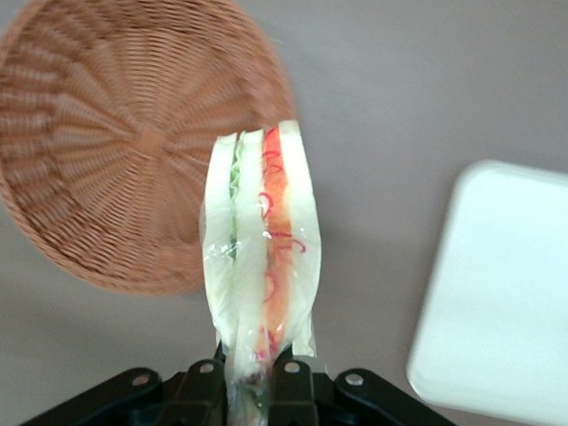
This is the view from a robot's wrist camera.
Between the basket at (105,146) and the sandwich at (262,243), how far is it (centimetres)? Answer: ~30.8 cm
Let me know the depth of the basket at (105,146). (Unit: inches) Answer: ~14.9 in
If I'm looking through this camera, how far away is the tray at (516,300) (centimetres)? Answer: ~39.0 cm
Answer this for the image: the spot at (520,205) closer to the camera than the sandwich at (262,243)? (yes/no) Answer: no
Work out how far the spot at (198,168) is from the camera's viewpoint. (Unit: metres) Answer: ~0.376 m
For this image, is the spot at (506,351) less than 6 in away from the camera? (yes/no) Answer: no
